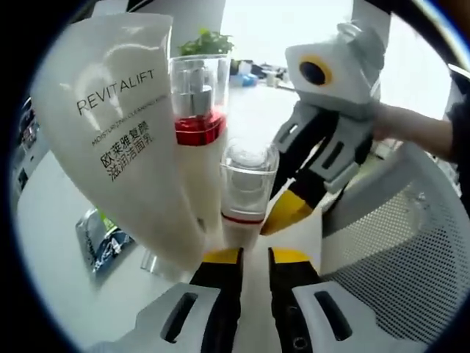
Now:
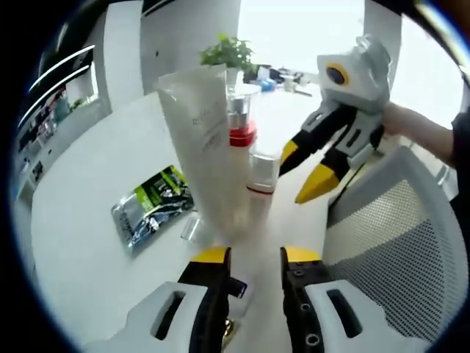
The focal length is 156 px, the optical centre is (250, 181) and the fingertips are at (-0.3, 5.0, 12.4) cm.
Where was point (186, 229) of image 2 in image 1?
[147, 257]
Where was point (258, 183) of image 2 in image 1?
[237, 210]
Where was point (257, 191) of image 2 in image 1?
[237, 220]
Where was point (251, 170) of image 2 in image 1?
[224, 188]
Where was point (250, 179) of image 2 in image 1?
[225, 203]
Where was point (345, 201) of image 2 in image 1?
[342, 208]
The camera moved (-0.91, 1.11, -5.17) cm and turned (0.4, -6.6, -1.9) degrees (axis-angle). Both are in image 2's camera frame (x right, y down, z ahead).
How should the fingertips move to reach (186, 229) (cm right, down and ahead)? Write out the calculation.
Match in image 1: (147, 257)
Lens distortion: too large to triangulate
Depth by eye ~ 19.6 cm
Right of the camera ~ -8.8 cm
Down from the camera ~ 6.6 cm
From the fingertips = (right, down, depth) - fingertips = (-8.8, 6.6, 19.6) - (-0.3, 5.0, 12.4) = (-8.5, 1.6, 7.2) cm
If I closed now, would that point be between the fingertips? no
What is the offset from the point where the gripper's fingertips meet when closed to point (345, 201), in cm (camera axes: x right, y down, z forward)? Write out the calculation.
Match in image 1: (342, 208)
Lens distortion: large, but it mostly cancels out here
Without the rotation = (342, 208) rotated by (-0.4, 6.6, 1.9) degrees = (367, 215)
Parallax in x = 367 - 345 = 22 px
Pixels from centre = 367 - 250 = 117 px
Depth = (focal length * move right - pixels from centre * move ahead) / parallax = (156 * (-0.91) - 117 * (-5.17)) / 22 = (-141.96 - (-604.89)) / 22 = 462.93 / 22 = 21.0 cm
Right of the camera ~ 14.9 cm
Down from the camera ~ 3.1 cm
From the fingertips = (right, down, depth) - fingertips = (14.9, 3.1, 21.0) - (-0.3, 5.0, 12.4) = (15.2, -1.9, 8.6) cm
If I closed now, would that point be between the fingertips? no
